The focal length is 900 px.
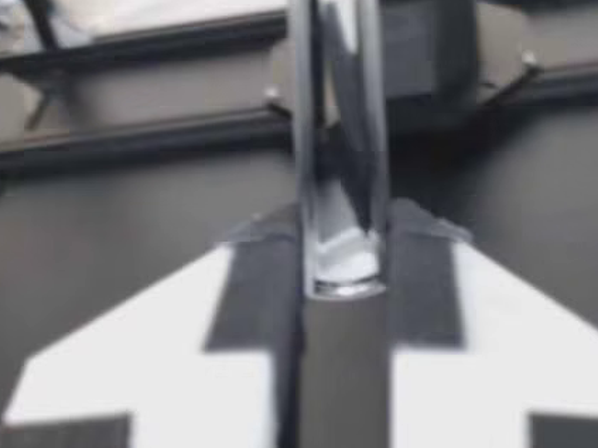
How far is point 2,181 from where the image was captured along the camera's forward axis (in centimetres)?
71.4

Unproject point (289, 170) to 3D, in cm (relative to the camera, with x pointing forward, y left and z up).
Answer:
(65.4, 0.7, 3.9)

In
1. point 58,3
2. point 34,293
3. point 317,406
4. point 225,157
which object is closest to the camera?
point 317,406

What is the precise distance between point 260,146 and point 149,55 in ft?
0.755

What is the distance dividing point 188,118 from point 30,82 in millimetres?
226

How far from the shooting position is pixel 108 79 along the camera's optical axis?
0.836 meters

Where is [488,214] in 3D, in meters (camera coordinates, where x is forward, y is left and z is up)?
(0.572, -0.121, 0.006)

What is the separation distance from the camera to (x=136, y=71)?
2.757 ft

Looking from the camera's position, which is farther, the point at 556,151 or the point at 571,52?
the point at 571,52

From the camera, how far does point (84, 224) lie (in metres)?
0.645

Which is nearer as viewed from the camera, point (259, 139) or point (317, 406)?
point (317, 406)

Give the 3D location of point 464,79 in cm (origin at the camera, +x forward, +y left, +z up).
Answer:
(66.6, -12.3, 10.7)

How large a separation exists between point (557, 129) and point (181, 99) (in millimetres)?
319

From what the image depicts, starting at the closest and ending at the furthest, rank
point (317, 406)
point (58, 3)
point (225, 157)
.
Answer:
point (317, 406)
point (225, 157)
point (58, 3)

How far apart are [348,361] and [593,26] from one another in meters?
0.429

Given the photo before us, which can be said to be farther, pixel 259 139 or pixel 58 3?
pixel 58 3

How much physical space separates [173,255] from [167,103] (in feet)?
0.723

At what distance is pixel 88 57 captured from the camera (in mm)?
864

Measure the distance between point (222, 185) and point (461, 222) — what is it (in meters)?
0.181

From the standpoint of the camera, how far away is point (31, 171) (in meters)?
0.717

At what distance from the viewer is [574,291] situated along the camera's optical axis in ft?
1.636

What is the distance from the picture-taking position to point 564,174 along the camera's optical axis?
1.940 feet

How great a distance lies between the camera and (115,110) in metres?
0.782
